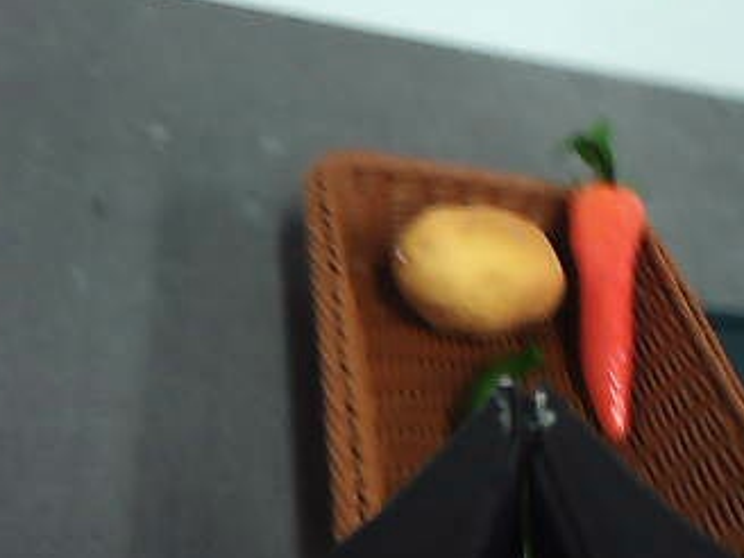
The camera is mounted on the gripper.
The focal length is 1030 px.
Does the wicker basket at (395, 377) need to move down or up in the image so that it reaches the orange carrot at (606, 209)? up
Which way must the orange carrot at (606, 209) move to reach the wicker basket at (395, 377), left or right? left
